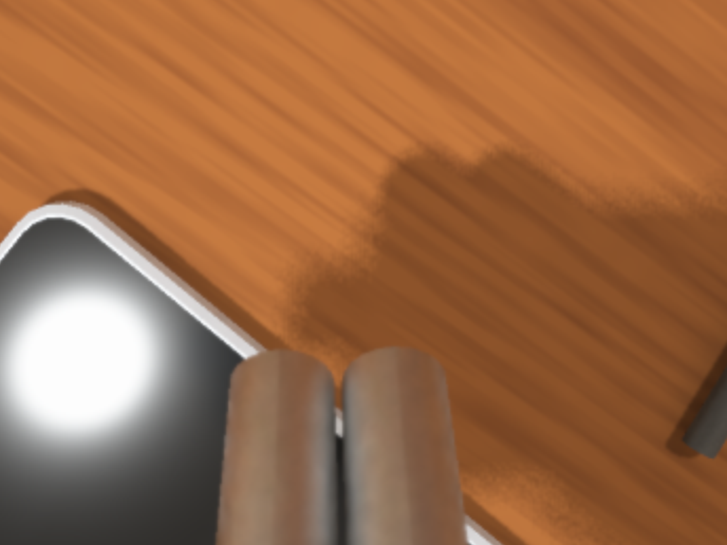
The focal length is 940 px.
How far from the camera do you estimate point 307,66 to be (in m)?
0.165

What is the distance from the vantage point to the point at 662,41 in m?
0.165

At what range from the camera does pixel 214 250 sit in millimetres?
171

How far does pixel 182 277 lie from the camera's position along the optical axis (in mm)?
172

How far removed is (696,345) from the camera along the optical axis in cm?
17.6

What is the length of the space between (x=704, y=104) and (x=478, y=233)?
0.149 ft

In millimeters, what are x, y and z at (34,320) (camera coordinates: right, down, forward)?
(-58, 8, 165)

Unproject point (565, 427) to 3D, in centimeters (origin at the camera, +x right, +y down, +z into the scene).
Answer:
(3.8, 3.0, 17.8)

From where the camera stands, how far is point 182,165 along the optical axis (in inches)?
6.62

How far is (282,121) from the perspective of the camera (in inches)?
6.57

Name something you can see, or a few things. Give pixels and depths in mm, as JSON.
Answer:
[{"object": "phone", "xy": [115, 457], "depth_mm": 170}]

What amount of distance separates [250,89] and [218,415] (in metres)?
0.059

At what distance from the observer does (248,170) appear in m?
0.168
